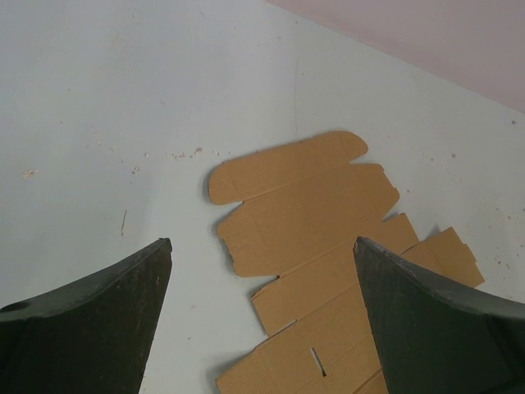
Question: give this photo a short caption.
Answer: an unfolded brown cardboard box lying flat on a pale surface between two dark gripper fingers.

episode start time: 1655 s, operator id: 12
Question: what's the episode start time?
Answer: 1655 s

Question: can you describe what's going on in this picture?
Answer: a flat, unfolded piece of brown cardboard with fold lines lies on a pale grey-white surface dotted with small bits of debris. two dark gripper fingers reach in from the bottom corners, and a pinkish area shows in the top right.

Question: Where along the depth axis is the small slit seen at (x=317, y=361), counting from the camera?
Answer: 326 mm.

Question: Figure out whether the small slit seen at (x=317, y=361) lies left or right of the hand.
Answer: Right.

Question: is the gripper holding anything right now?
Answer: no, the fingers are open and nothing is gripped between them.

